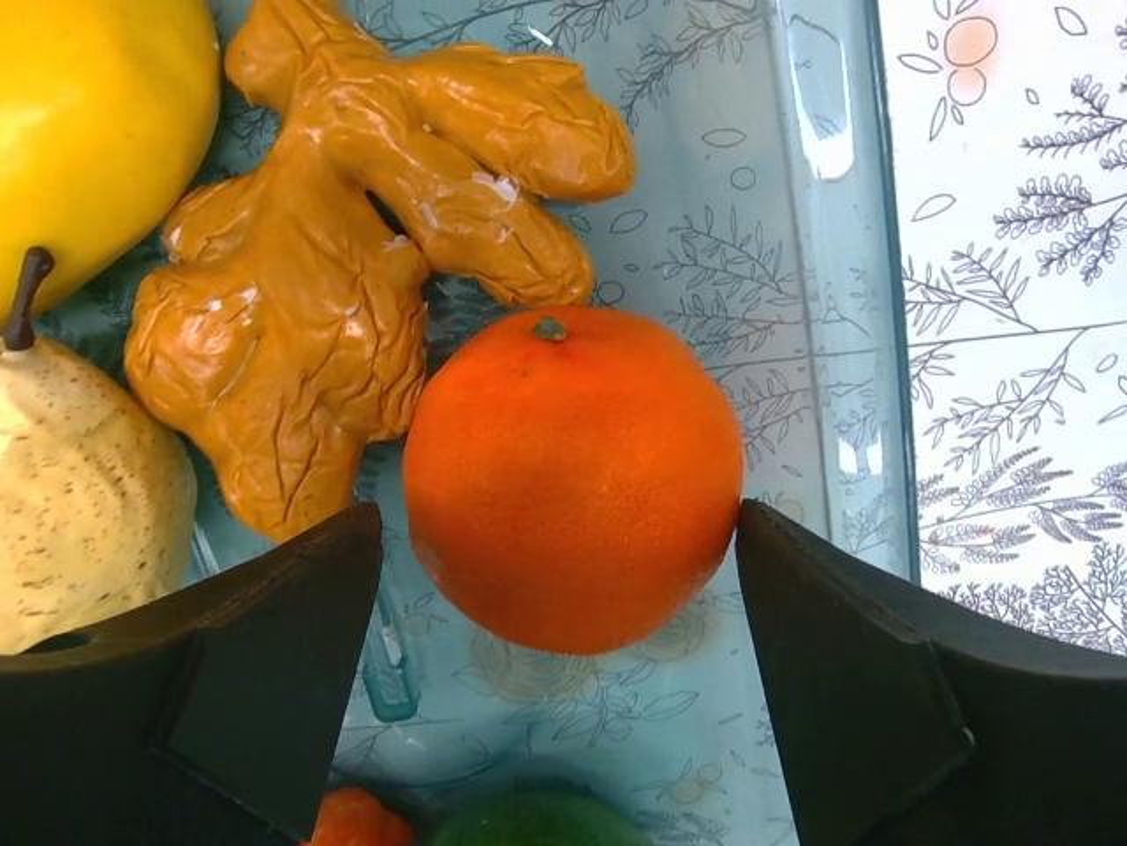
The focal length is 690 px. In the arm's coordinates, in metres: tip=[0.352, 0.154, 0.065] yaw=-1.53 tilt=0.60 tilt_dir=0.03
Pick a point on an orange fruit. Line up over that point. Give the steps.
Orange fruit: at (573, 459)
Going straight down, the gripper lands at: (557, 519)
Gap right in the image ≈ 0.003 m
Gap up in the image ≈ 0.019 m
Image right, in the arm's axes = (cos(yaw), sin(yaw)) = (cos(-1.53), sin(-1.53)) = (0.041, -0.999)
Image up, in the arm's axes = (-sin(yaw), cos(yaw)) = (0.999, 0.041)
Move = gap right × image right + gap up × image up = 0.003 × (0.041, -0.999) + 0.019 × (0.999, 0.041) = (0.019, -0.002) m
Target = tip + move = (0.352, 0.154) + (0.019, -0.002) = (0.371, 0.152) m
Length of the move = √(0.019² + (-0.002)²) = 0.019 m
Lined up before moving (within 0.02 m)? 0.019 < 0.02, so yes
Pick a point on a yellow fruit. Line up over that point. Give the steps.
Yellow fruit: at (111, 80)
Going straight down, the gripper lands at: (557, 519)
Gap right in the image ≈ -0.082 m
Gap up in the image ≈ 0.087 m
Image right, in the arm's axes = (cos(yaw), sin(yaw)) = (cos(-1.53), sin(-1.53)) = (0.041, -0.999)
Image up, in the arm's axes = (-sin(yaw), cos(yaw)) = (0.999, 0.041)
Move = gap right × image right + gap up × image up = -0.082 × (0.041, -0.999) + 0.087 × (0.999, 0.041) = (0.084, 0.085) m
Target = tip + move = (0.352, 0.154) + (0.084, 0.085) = (0.436, 0.239) m
Length of the move = √(0.084² + 0.085²) = 0.120 m
Lined up before moving (within 0.02 m)? 0.120 ≥ 0.02, so no
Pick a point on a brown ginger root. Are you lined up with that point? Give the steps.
Brown ginger root: at (275, 342)
Going straight down, the gripper lands at: (557, 519)
Gap right in the image ≈ -0.063 m
Gap up in the image ≈ 0.037 m
Image right, in the arm's axes = (cos(yaw), sin(yaw)) = (cos(-1.53), sin(-1.53)) = (0.041, -0.999)
Image up, in the arm's axes = (-sin(yaw), cos(yaw)) = (0.999, 0.041)
Move = gap right × image right + gap up × image up = -0.063 × (0.041, -0.999) + 0.037 × (0.999, 0.041) = (0.034, 0.064) m
Target = tip + move = (0.352, 0.154) + (0.034, 0.064) = (0.386, 0.218) m
Length of the move = √(0.034² + 0.064²) = 0.072 m
Lined up (within 0.02 m)? 0.072 ≥ 0.02, so no
